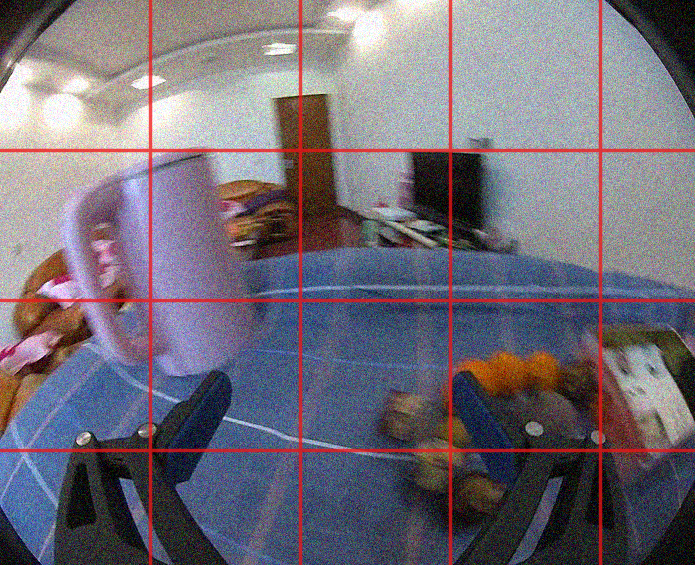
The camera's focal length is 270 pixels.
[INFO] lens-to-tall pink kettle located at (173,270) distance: 20 cm
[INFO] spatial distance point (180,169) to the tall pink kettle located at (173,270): 9 cm
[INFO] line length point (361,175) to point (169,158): 341 cm
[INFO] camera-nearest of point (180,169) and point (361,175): Point (180,169)
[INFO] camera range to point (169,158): 16 cm
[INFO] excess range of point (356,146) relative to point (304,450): 296 cm
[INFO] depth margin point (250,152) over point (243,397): 320 cm
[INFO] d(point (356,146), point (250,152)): 160 cm
